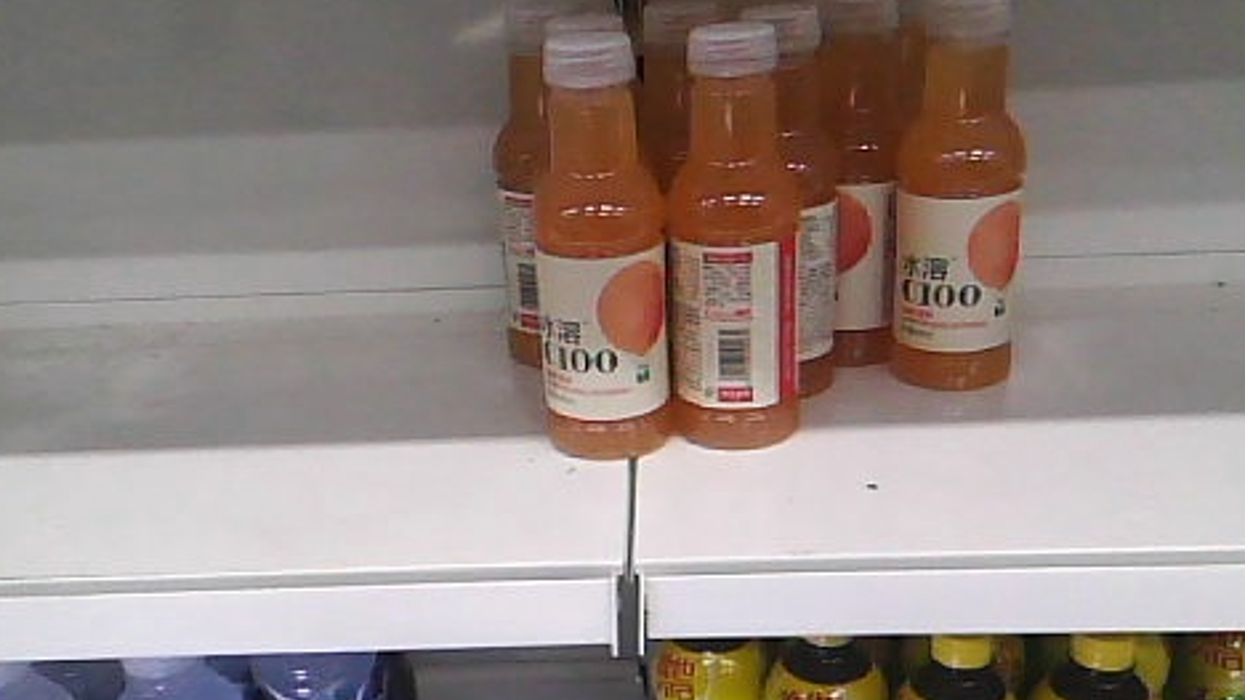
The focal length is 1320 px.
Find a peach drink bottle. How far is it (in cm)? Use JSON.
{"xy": [735, 203], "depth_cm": 60.2}
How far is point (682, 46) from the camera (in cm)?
62.0
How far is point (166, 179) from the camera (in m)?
0.839
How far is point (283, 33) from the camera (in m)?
0.796
